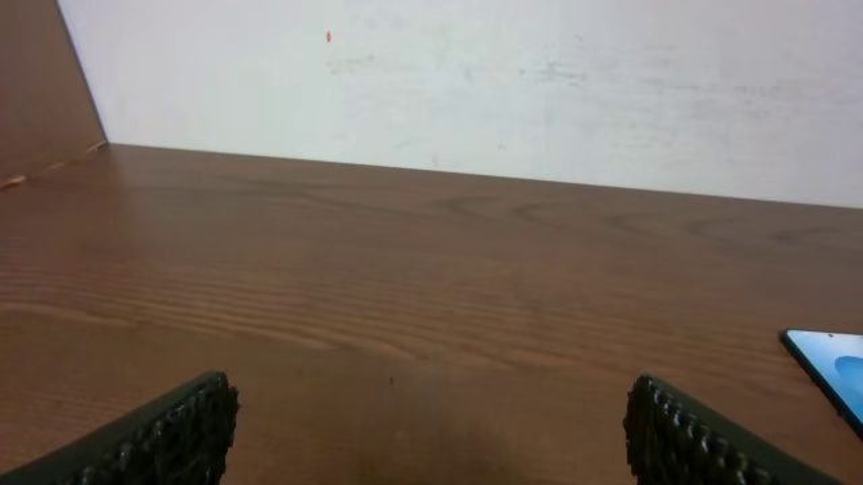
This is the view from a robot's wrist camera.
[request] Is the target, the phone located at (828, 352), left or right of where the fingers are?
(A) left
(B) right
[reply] B
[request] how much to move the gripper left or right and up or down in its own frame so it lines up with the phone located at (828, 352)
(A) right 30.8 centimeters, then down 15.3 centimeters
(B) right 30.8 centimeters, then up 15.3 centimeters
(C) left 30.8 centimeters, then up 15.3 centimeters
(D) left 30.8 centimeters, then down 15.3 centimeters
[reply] A
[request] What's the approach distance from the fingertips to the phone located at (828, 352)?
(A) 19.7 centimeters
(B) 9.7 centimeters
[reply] A
